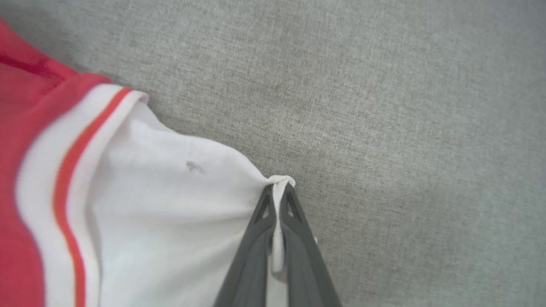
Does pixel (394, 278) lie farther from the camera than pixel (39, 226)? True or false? true
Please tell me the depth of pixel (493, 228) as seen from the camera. about 11.8 cm
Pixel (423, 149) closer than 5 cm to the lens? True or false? false
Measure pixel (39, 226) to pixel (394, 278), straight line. about 16.4 cm
